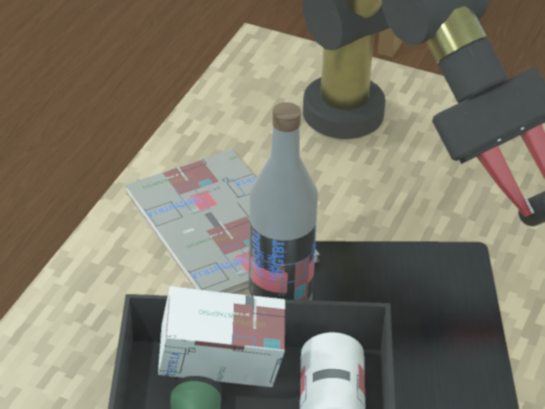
will need to grip the box, how wide is it
Tell me briefly.
That'd be about 0.13 m.

